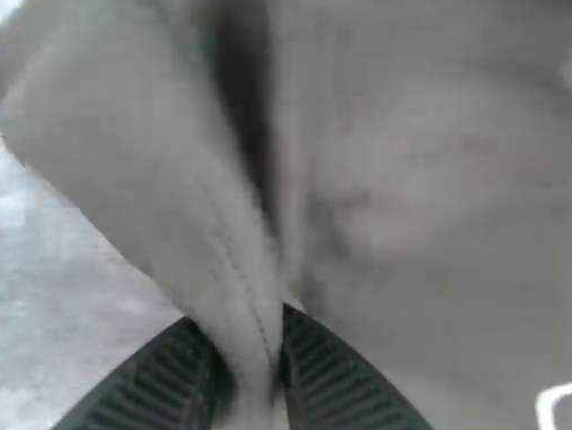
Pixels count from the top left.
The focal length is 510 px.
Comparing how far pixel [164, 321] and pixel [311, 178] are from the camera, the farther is pixel [164, 321].
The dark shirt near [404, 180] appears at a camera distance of one hundred thirty millimetres.
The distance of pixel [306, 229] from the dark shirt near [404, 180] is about twenty-nine millimetres.
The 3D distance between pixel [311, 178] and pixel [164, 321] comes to sixty-six millimetres.
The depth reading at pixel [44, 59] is one hundred fourteen millimetres.
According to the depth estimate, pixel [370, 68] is one hundred nineteen millimetres from the camera.
